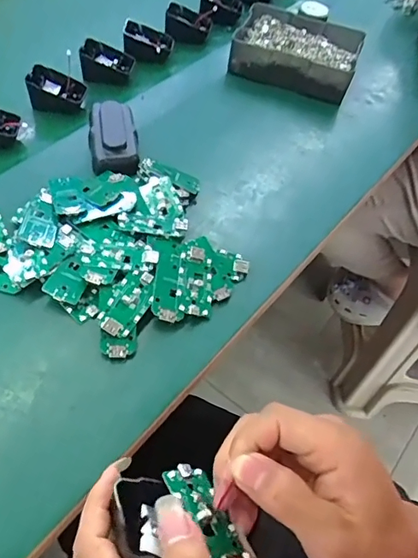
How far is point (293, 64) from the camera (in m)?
0.628
